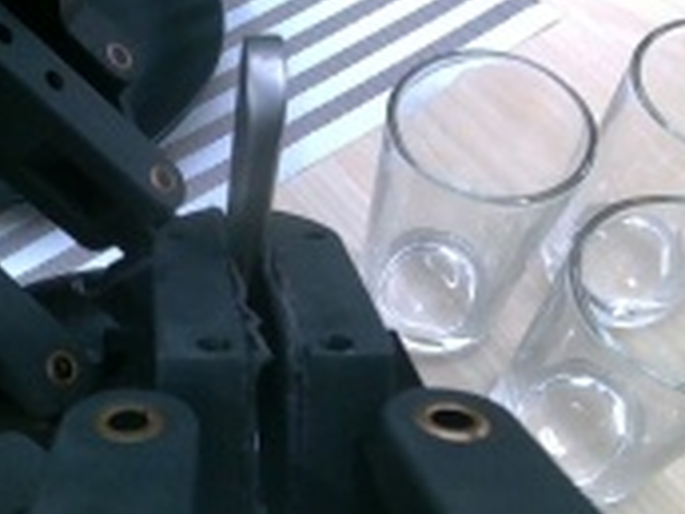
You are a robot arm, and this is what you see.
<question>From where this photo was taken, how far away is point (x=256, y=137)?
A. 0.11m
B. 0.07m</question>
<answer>A</answer>
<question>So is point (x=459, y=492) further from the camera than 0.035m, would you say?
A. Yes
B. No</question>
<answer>A</answer>
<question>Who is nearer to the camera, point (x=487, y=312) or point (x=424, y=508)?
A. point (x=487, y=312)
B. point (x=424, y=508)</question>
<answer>B</answer>
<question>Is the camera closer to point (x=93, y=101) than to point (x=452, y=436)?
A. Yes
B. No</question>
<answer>B</answer>
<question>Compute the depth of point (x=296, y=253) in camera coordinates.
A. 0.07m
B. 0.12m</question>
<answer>B</answer>
